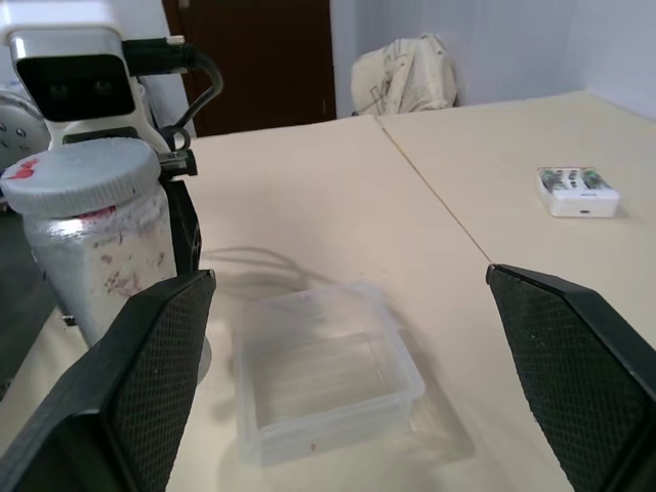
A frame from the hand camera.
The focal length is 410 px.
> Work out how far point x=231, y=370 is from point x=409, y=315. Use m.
Close to 0.143 m.
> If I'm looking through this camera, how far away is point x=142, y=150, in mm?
141 mm from the camera.
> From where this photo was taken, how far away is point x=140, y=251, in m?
Around 0.138 m.
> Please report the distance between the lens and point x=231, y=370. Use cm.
29.2 cm from the camera.
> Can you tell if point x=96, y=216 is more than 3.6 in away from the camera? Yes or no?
yes
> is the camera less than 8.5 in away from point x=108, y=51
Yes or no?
yes
